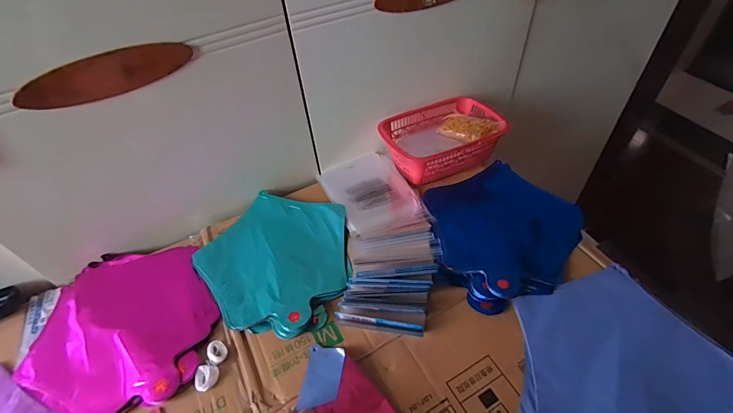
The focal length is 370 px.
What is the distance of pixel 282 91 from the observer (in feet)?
2.248

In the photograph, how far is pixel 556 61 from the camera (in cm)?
109.4

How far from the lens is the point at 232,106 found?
671 mm

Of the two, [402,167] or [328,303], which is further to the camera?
[402,167]

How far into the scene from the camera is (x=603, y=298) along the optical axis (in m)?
0.504

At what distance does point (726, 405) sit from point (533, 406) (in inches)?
8.16

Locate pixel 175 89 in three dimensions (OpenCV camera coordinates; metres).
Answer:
(-0.318, -0.195, 0.623)

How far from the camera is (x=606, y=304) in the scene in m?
0.497

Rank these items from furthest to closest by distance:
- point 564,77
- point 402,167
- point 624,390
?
1. point 564,77
2. point 402,167
3. point 624,390

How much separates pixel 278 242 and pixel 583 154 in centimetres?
112.6

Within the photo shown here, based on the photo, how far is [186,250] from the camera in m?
0.609

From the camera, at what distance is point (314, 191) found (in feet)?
2.355

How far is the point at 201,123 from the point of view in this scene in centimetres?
65.4

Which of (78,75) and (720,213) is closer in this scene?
(78,75)

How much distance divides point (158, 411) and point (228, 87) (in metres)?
0.504

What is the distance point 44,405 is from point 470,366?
1.721 ft

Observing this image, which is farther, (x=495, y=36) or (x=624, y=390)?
(x=495, y=36)

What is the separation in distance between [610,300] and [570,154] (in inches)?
35.97

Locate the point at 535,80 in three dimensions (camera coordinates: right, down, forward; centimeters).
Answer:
(53.2, -39.6, 117.3)

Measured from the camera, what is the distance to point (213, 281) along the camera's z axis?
1.817 ft

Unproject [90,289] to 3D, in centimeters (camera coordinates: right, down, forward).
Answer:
(-41.6, 12.5, 56.2)

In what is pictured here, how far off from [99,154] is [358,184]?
402 millimetres

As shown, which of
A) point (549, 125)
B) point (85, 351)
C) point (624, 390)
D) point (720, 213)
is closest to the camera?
point (624, 390)
